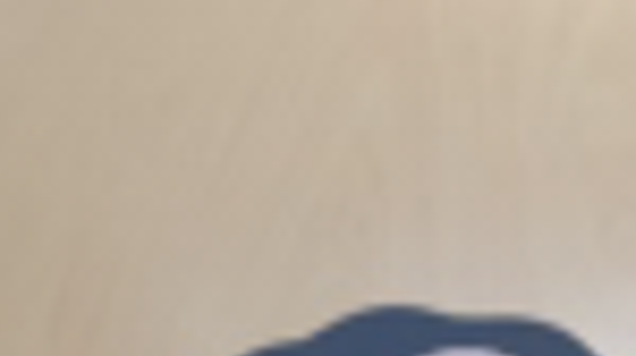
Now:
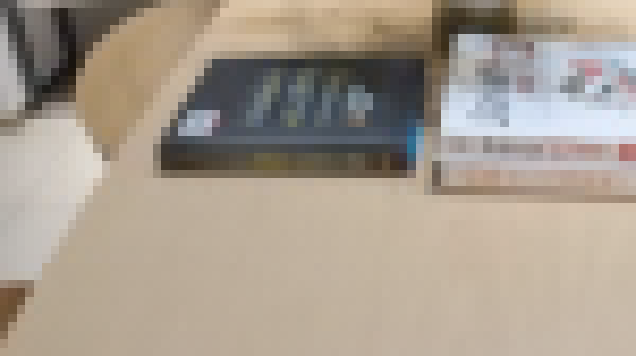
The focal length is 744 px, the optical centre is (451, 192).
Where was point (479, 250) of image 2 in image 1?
[411, 23]
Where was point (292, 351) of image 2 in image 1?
[143, 154]
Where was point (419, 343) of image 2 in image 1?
[312, 138]
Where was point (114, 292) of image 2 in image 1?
out of view
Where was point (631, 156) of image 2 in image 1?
out of view
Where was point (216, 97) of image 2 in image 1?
out of view
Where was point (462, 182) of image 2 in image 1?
out of view
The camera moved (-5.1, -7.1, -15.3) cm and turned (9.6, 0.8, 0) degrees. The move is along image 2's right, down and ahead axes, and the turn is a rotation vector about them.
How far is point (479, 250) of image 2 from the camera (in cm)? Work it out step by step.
In image 1: (411, 23)
Lens distortion: small
Without the rotation = (411, 23) rotated by (-9.6, -0.8, 0) degrees = (402, 150)
Shift in y = 150 - 250 = -100 px
Pixels from centre = 150 - 192 = -42 px
Depth = (focal length * move down - pixels from centre * move ahead) / shift = (744 * (-7.1) - (-42) * (-15.3)) / (-100) = (-5282.4 - 642.6) / (-100) = -5925 / (-100) = 59.2 cm
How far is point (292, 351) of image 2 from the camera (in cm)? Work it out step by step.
In image 1: (143, 154)
Lens distortion: too large to triangulate
Depth by eye ~ 50.8 cm
